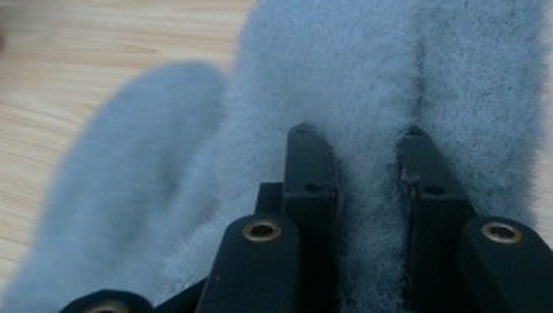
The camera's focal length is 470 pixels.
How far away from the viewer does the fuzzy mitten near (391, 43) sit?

114 mm.

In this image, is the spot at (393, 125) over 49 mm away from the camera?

Yes.

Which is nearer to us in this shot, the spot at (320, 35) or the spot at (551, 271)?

The spot at (551, 271).

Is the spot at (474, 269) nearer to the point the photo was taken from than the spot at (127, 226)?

Yes.

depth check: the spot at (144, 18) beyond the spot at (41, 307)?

Yes.

